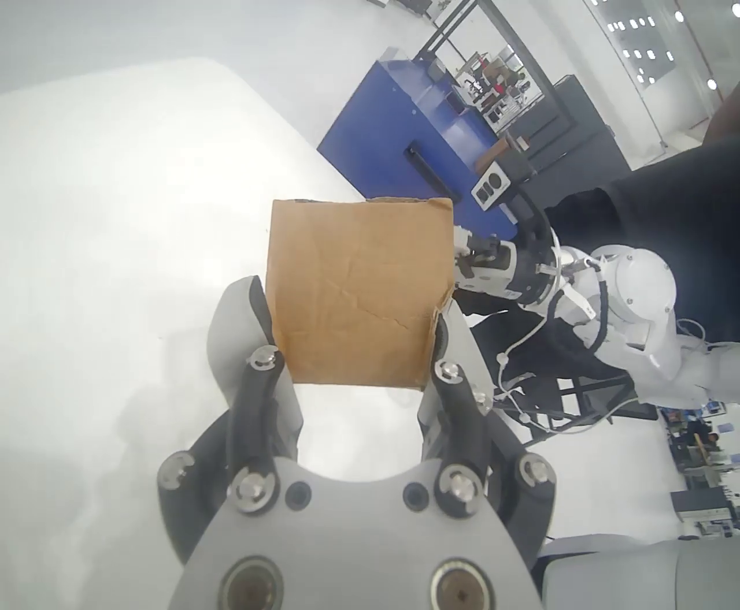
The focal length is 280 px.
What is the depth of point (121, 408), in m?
0.189
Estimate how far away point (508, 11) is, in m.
4.685
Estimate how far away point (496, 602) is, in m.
0.044
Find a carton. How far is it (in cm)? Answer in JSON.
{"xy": [359, 289], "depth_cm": 11.8}
